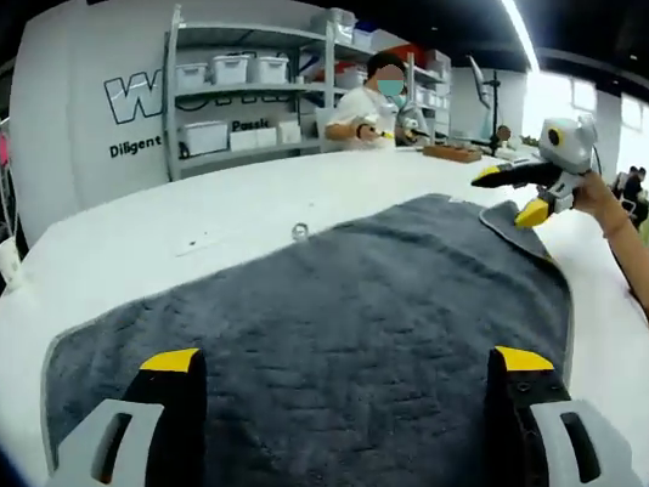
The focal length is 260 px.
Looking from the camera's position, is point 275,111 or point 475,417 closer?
point 475,417

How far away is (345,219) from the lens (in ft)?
1.338

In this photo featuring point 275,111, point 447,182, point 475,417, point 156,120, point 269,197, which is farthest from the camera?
point 275,111

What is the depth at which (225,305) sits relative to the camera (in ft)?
0.724

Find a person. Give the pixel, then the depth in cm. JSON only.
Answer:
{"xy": [376, 101], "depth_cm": 135.8}

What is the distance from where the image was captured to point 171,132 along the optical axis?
152.7cm

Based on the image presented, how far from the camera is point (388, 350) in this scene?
0.173 metres

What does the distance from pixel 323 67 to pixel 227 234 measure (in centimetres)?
298.3

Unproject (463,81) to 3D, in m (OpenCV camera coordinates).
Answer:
(2.874, -3.439, 4.085)

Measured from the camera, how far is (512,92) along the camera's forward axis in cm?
354.8

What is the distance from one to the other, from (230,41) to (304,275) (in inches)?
103.49

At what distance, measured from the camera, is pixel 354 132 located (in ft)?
4.390

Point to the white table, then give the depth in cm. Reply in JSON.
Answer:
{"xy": [218, 210], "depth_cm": 47.0}

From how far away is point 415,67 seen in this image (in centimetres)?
289.5

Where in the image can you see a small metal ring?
(300, 231)

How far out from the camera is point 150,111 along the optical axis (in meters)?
1.732

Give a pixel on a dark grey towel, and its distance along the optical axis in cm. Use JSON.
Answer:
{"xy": [351, 301], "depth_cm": 22.5}

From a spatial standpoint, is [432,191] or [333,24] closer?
[432,191]

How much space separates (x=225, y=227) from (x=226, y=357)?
10.36 inches

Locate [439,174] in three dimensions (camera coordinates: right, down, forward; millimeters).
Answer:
(370, -226, 759)

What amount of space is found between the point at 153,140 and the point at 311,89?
157.1 cm
